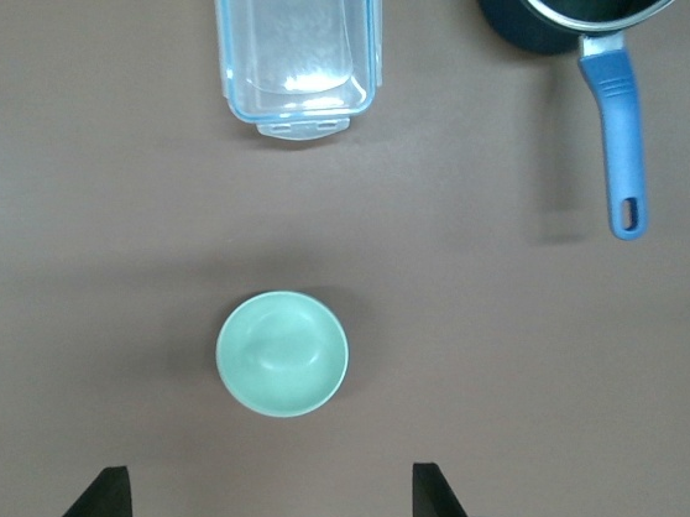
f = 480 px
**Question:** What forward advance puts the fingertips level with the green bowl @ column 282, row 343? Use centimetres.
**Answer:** 36.2 cm

